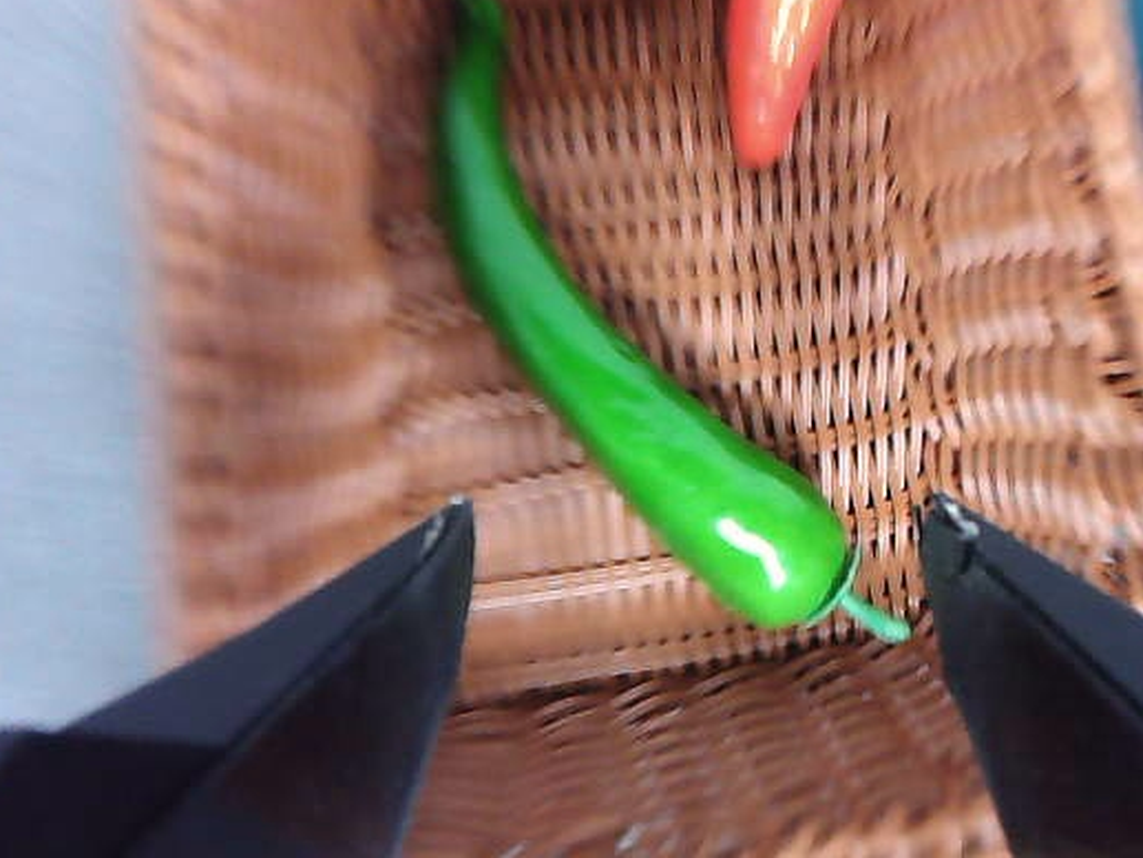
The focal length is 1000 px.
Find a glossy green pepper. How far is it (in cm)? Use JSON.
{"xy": [620, 394], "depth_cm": 21.6}
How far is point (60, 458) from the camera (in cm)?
23.7
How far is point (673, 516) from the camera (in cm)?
21.3
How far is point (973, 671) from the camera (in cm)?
11.2
